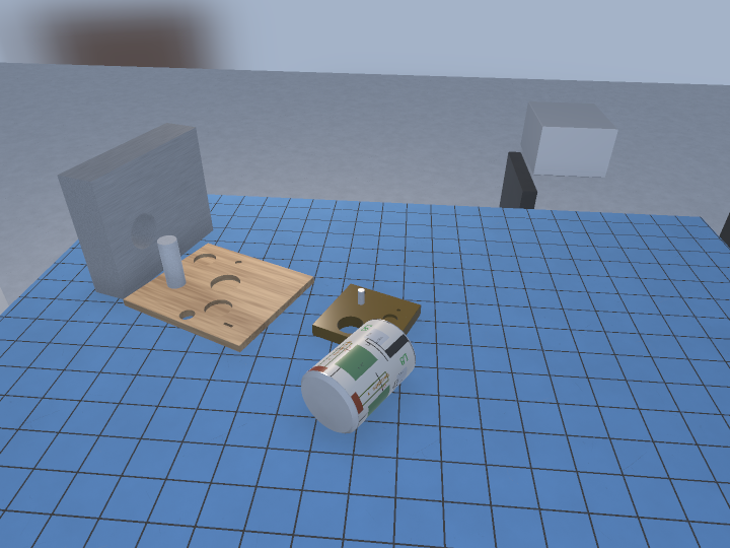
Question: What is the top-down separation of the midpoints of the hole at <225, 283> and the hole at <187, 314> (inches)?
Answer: 3.1

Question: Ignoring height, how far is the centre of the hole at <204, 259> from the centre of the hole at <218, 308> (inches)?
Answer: 4.9

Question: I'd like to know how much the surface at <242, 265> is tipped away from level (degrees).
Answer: 3

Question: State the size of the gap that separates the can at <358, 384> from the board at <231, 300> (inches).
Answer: 4.9

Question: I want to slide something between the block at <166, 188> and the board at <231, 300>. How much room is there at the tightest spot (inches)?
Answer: 0.3

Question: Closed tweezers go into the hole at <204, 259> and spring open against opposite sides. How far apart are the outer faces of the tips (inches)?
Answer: 1.3

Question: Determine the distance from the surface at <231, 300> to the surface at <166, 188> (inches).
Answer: 7.6

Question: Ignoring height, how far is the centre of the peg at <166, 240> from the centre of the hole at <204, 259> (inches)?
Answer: 2.6

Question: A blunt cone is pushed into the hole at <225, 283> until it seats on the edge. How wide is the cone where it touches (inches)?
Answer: 1.6

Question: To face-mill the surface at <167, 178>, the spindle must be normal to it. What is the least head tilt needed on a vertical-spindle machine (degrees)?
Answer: 90

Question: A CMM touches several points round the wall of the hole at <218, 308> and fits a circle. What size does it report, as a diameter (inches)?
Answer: 1.4

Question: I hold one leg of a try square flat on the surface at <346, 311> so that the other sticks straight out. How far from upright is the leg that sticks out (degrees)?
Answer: 1

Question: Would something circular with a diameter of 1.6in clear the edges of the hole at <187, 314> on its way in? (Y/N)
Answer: N

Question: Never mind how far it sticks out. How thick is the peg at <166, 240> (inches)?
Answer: 1.0

